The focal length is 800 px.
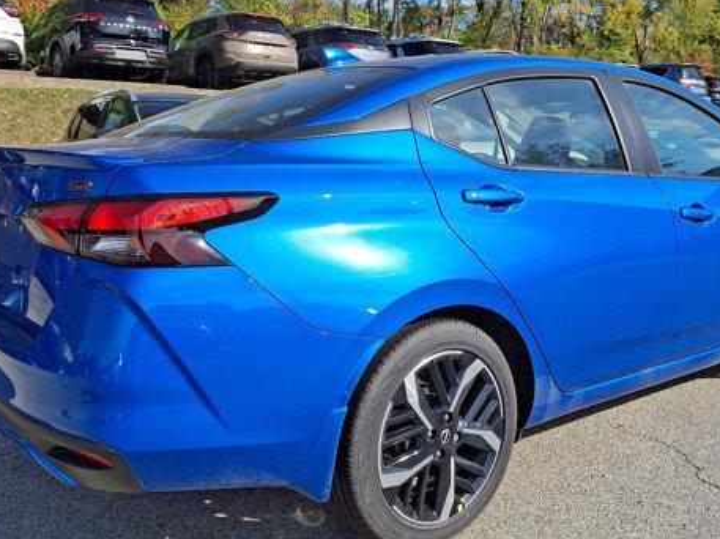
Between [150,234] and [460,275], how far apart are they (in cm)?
97

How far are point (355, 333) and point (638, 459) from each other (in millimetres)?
1663

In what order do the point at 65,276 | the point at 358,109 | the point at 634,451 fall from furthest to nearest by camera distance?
the point at 634,451 > the point at 358,109 > the point at 65,276

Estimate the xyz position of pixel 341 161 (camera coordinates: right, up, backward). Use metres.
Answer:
(-0.06, 0.34, -2.48)

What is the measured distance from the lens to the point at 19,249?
2484 millimetres

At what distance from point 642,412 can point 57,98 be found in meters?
12.6

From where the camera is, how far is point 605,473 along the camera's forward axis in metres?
3.21

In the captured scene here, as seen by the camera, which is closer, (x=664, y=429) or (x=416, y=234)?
(x=416, y=234)

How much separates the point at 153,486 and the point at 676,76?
24394mm

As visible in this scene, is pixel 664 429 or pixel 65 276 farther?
pixel 664 429

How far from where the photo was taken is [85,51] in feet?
45.3

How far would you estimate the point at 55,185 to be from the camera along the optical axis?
7.66ft

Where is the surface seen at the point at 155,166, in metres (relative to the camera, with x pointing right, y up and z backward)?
(-0.57, 0.29, -2.24)

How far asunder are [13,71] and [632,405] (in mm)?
13360

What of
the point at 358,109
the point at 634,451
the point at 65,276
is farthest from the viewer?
the point at 634,451

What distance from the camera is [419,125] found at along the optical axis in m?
2.70

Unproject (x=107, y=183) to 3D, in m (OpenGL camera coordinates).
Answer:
(-0.69, 0.24, -2.20)

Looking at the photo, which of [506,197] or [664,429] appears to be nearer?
[506,197]

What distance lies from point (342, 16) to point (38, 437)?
3025cm

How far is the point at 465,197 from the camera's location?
2.64m

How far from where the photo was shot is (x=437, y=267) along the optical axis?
8.18 ft

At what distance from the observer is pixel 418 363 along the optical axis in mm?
2528

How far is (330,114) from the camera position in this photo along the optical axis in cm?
263
